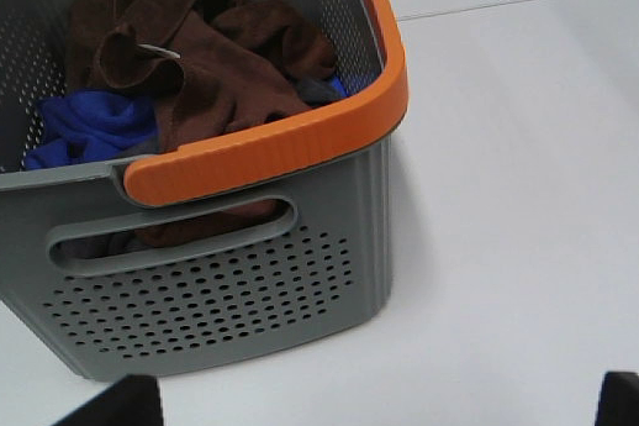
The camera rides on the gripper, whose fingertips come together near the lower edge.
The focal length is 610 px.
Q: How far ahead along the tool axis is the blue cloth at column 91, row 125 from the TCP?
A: 362 mm
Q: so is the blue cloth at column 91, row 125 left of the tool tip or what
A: Yes
